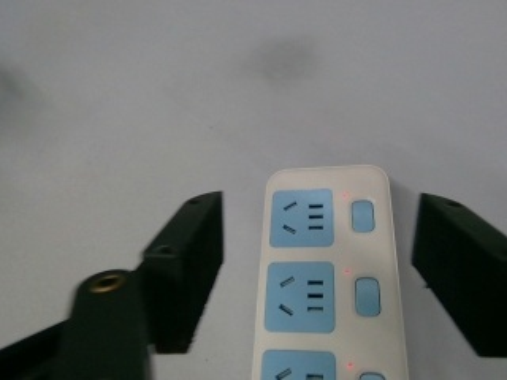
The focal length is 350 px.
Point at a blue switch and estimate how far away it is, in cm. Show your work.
Pixel: (368, 292)
Endpoints: (367, 277), (367, 315)
Size in pixels = 315 - 277 = 38 px
Real size ≈ 1.8 cm
Distance from the camera = focal length * real size / size in pixels = 350 * 1.8 / 38 = 16.6 cm
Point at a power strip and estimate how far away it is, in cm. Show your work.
Pixel: (328, 326)
Endpoints: (260, 273), (396, 273)
Size in pixels = 396 - 260 = 136 px
Real size ≈ 6.8 cm
Distance from the camera = focal length * real size / size in pixels = 350 * 6.8 / 136 = 17.5 cm
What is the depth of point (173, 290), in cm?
6.8
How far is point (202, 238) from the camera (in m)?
0.08
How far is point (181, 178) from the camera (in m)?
0.25
